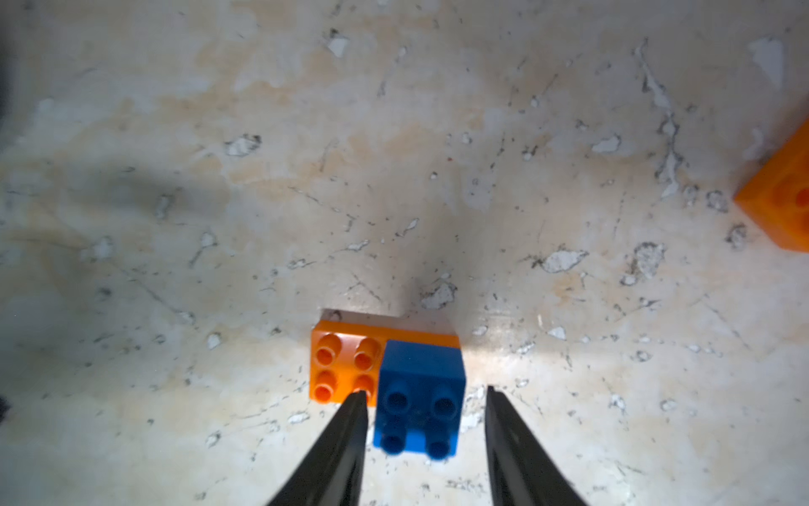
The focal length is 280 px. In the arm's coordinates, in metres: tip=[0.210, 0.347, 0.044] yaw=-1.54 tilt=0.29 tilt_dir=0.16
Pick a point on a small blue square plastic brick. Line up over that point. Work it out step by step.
Small blue square plastic brick: pixel (420, 381)
Spot straight below the gripper: (415, 409)
Offset right in the picture ≈ 0.001 m
Offset up in the picture ≈ 0.011 m
Picture right, in the arm's axes = (cos(yaw), sin(yaw)) = (cos(-1.54), sin(-1.54)) = (0.031, -1.000)
Picture up, in the arm's axes = (-sin(yaw), cos(yaw)) = (1.000, 0.031)
Move = offset right * picture right + offset up * picture up = 0.001 * (0.031, -1.000) + 0.011 * (1.000, 0.031) = (0.011, -0.001) m
New position = tip + move = (0.210, 0.347) + (0.011, -0.001) = (0.221, 0.346) m
Length of the move = sqrt(0.011^2 + (-0.001)^2) = 0.011 m
Lined up before the move (within 0.02 m)? 0.011 < 0.02, so yes
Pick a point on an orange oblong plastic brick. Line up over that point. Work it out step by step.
Orange oblong plastic brick: pixel (341, 364)
Spot straight below the gripper: (415, 409)
Offset right in the picture ≈ -0.031 m
Offset up in the picture ≈ 0.003 m
Picture right, in the arm's axes = (cos(yaw), sin(yaw)) = (cos(-1.54), sin(-1.54)) = (0.031, -1.000)
Picture up, in the arm's axes = (-sin(yaw), cos(yaw)) = (1.000, 0.031)
Move = offset right * picture right + offset up * picture up = -0.031 * (0.031, -1.000) + 0.003 * (1.000, 0.031) = (0.002, 0.031) m
New position = tip + move = (0.210, 0.347) + (0.002, 0.031) = (0.212, 0.378) m
Length of the move = sqrt(0.002^2 + 0.031^2) = 0.031 m
Lined up before the move (within 0.02 m)? 0.031 >= 0.02, so no
